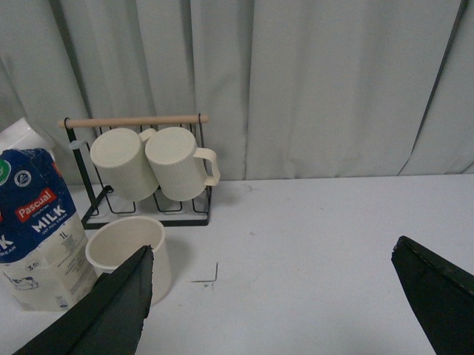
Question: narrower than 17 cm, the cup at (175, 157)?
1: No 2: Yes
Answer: 2: Yes

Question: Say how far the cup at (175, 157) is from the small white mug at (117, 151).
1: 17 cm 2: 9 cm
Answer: 2: 9 cm

